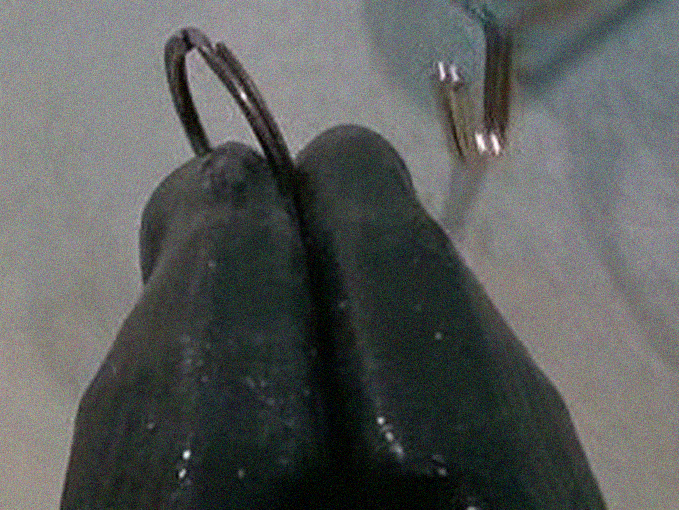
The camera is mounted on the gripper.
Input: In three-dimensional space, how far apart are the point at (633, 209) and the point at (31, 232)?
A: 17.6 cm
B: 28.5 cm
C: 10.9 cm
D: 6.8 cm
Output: A: 17.6 cm
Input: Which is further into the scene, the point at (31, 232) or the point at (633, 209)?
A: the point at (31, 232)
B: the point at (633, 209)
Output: A: the point at (31, 232)
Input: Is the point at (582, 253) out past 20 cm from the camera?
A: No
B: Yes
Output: A: No
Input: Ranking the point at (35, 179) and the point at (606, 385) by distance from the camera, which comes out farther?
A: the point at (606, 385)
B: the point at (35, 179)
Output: B: the point at (35, 179)
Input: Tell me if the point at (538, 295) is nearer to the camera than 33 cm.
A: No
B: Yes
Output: B: Yes
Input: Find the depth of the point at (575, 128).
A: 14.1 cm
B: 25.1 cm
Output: A: 14.1 cm
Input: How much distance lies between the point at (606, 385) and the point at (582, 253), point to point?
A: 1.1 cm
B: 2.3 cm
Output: B: 2.3 cm
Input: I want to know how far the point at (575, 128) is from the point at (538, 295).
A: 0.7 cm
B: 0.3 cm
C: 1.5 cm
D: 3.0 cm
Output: D: 3.0 cm
